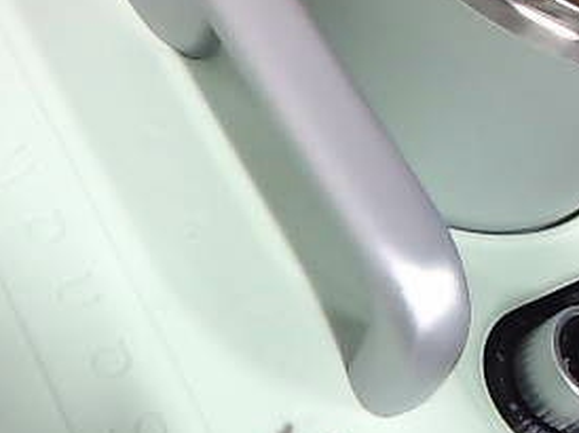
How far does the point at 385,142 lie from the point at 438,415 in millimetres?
68

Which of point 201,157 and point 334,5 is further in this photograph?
point 334,5

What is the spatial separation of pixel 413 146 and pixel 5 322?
133 mm

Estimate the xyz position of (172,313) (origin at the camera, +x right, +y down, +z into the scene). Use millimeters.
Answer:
(-27, 23, 222)

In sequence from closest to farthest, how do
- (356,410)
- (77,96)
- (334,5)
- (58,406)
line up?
(58,406) < (356,410) < (77,96) < (334,5)

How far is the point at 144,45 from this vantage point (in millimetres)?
262

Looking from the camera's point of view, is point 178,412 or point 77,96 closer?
point 178,412

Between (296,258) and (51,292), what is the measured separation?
0.200 feet

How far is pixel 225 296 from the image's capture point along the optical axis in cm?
22.9

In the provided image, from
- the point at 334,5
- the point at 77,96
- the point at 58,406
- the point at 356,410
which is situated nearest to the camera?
the point at 58,406

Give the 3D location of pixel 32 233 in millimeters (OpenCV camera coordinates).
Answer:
(-59, 4, 221)

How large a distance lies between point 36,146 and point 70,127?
0.034ft

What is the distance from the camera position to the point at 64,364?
20.8 centimetres

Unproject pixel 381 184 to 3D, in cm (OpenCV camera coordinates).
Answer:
(2.1, -0.7, 21.6)

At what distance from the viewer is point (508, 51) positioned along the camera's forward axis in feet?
0.813

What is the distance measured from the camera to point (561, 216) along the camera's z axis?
0.328 meters

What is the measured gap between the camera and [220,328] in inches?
8.82

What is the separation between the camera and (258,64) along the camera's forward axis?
8.87 inches

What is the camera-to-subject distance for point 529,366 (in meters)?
0.283

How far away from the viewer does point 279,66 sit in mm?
225

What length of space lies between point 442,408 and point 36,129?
0.121 m

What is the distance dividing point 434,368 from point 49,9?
0.138 m

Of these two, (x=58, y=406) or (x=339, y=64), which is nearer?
(x=58, y=406)
